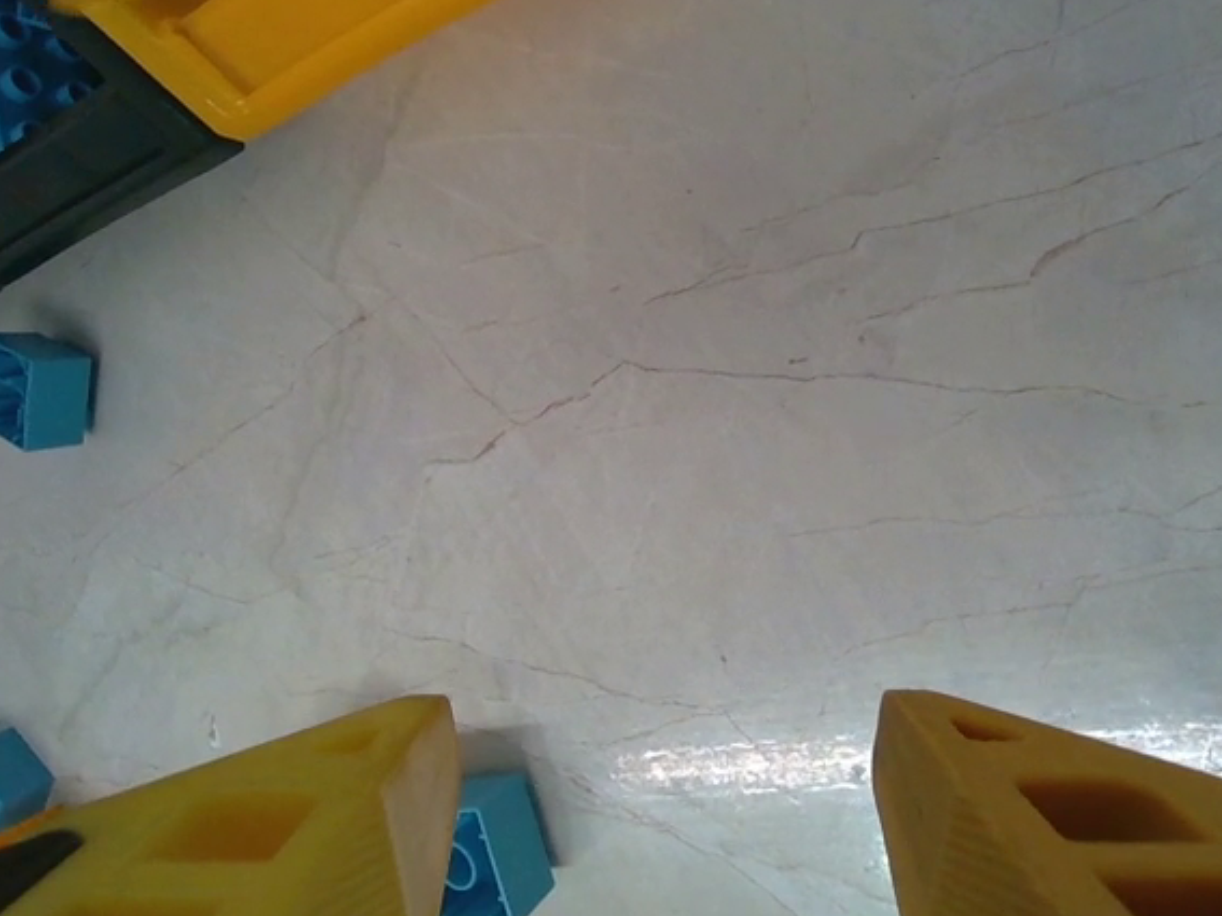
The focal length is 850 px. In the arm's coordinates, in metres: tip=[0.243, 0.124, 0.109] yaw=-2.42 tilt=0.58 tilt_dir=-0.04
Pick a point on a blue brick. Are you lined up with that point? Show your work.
Blue brick: at (492, 850)
Spot straight below the gripper: (858, 551)
Error right in the image ~ -0.086 m
Error up in the image ~ -0.078 m
Image right, in the arm's axes = (cos(yaw), sin(yaw)) = (cos(-2.42), sin(-2.42)) = (-0.751, -0.661)
Image up, in the arm's axes = (-sin(yaw), cos(yaw)) = (0.661, -0.751)
Move = error right * image right + error up * image up = -0.086 * (-0.751, -0.661) + (-0.078) * (0.661, -0.751) = (0.013, 0.115) m
Goal = tip + move = (0.243, 0.124) + (0.013, 0.115) = (0.256, 0.239) m
Distance to move = sqrt(0.013**2 + 0.115**2) = 0.116 m
Lined up (within 0.02 m)? 0.116 >= 0.02, so no
